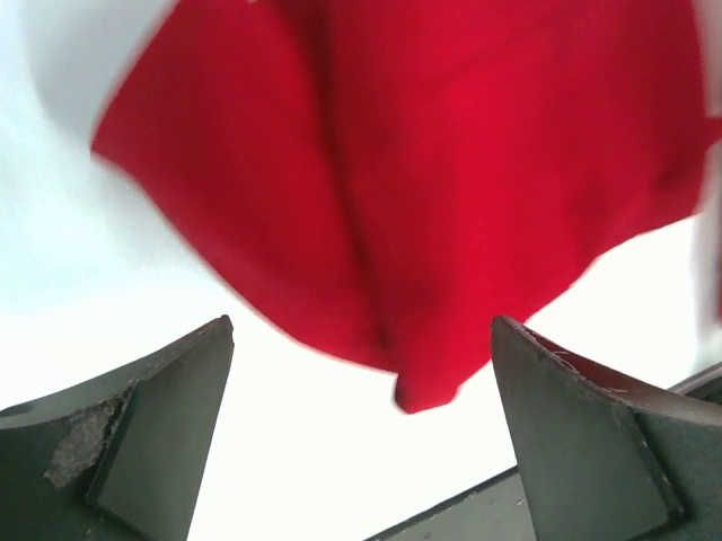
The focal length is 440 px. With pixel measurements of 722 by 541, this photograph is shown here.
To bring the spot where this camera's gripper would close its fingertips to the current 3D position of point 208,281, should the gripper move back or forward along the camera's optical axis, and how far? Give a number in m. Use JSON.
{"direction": "forward", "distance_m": 0.034}

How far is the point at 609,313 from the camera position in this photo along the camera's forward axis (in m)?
0.321

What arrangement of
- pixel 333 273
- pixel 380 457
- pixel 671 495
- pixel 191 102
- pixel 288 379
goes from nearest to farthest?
pixel 671 495, pixel 191 102, pixel 333 273, pixel 288 379, pixel 380 457

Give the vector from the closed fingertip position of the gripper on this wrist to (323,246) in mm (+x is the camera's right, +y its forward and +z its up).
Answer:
(-14, 27, 29)

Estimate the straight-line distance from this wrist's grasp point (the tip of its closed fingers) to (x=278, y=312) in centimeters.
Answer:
4.7

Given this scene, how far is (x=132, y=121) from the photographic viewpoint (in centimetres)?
14.2

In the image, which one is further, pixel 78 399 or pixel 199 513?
pixel 199 513

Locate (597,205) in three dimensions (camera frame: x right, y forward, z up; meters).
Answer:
(0.128, 0.234, 0.038)

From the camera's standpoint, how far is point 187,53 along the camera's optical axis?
13.8 centimetres

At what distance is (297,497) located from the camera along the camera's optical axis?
0.236 metres

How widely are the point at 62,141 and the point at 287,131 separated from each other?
77mm

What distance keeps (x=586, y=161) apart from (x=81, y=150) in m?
0.230

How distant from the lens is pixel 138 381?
89 millimetres

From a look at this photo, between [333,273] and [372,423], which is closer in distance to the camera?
[333,273]

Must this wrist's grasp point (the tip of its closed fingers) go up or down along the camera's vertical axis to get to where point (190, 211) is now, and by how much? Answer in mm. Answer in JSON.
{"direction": "up", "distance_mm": 40}

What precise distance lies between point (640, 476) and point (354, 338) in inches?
5.47

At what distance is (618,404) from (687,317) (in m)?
0.386

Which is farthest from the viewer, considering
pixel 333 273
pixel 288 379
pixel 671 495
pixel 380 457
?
pixel 380 457

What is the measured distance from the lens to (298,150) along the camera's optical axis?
162 mm

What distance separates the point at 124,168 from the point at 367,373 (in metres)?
0.150

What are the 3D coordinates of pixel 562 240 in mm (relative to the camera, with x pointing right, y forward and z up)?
(107, 232, 18)

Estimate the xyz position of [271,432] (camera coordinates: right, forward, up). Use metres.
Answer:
(-0.045, 0.217, -0.079)

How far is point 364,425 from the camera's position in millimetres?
244

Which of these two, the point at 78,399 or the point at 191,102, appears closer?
the point at 78,399

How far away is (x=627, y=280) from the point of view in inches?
12.58

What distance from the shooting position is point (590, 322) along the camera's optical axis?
31.3cm

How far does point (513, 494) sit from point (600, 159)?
246 mm
